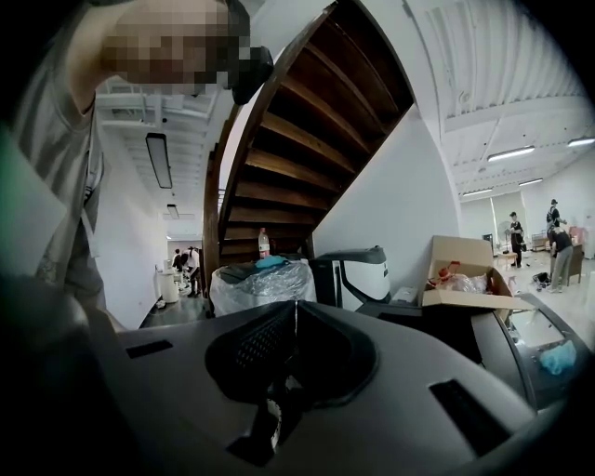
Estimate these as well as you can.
Q1. What's the depth of the wooden staircase near (297, 129) in this frame? Report lengths in centimeters. Leave out the unit.
A1. 90.8

Q2. What's the depth of the spot at pixel (415, 188) in this frame? Report lengths in centimeters. Leave out the unit.
A2. 109.6

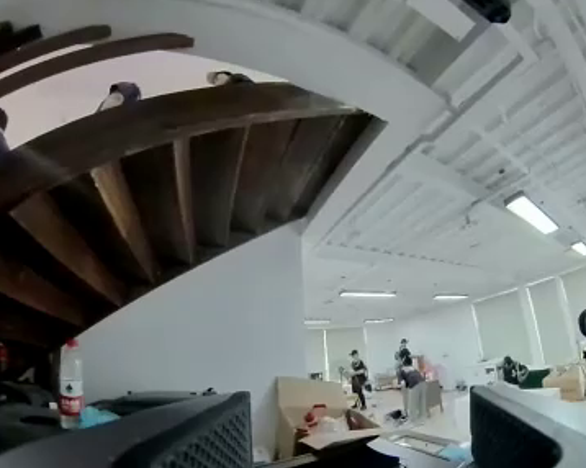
Q3. What's the depth of the spot at pixel (341, 113) in this frame? Report lengths in centimeters. Leave out the unit.
A3. 114.3

Q4. What's the depth of the spot at pixel (457, 337) in this frame? Report lengths in centimeters. Leave out the unit.
A4. 501.3

